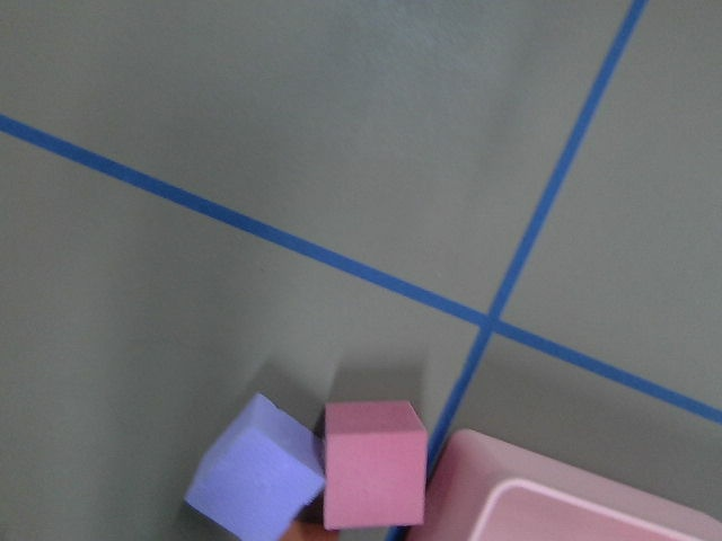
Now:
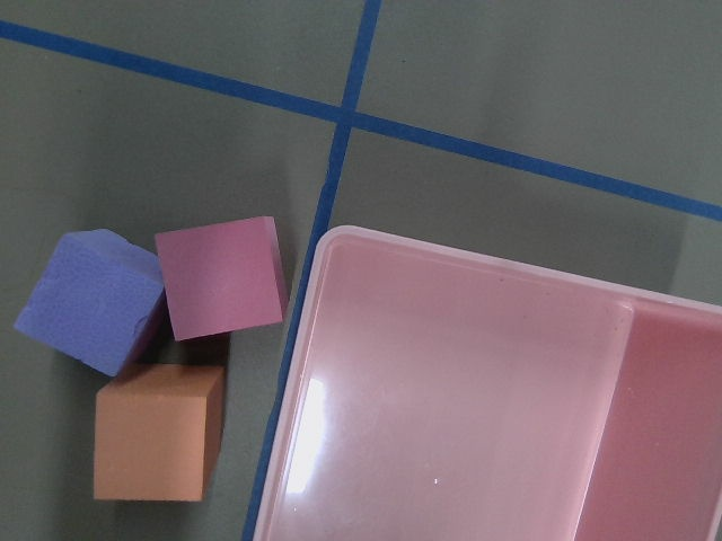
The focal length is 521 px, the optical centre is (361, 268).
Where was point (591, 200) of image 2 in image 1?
[688, 425]
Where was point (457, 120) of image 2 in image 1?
[585, 339]
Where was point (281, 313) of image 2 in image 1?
[422, 517]
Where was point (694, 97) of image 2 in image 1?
out of view
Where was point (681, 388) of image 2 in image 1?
out of view
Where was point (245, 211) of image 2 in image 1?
[384, 393]
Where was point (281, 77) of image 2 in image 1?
[440, 280]
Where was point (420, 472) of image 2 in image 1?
out of view
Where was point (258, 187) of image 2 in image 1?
[400, 373]
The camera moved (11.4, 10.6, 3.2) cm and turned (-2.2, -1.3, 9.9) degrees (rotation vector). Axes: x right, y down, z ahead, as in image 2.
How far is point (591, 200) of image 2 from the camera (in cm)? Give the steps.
Same point in image 1: (688, 425)
Lens distortion: small
Corrected for the turn = (688, 425) rotated by (2.2, 1.3, -9.9) degrees = (722, 346)
Parallax in y = 346 − 200 = 146 px
Pixels from centre = 346 − 268 = 78 px
Depth = (focal length × move down − pixels from centre × move ahead) ÷ parallax = (521 × 10.6 − 78 × 3.2) ÷ 146 = (5522.6 − 249.6) ÷ 146 = 5273 ÷ 146 = 36.1 cm
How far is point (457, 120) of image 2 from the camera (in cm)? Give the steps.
Same point in image 1: (585, 339)
Lens distortion: small
Corrected for the turn = (585, 339) rotated by (2.2, 1.3, -9.9) degrees = (606, 279)
Parallax in y = 279 − 120 = 159 px
Pixels from centre = 279 − 268 = 11 px
Depth = (focal length × move down − pixels from centre × move ahead) ÷ parallax = (521 × 10.6 − 11 × 3.2) ÷ 159 = (5522.6 − 35.2) ÷ 159 = 5487.4 ÷ 159 = 34.5 cm
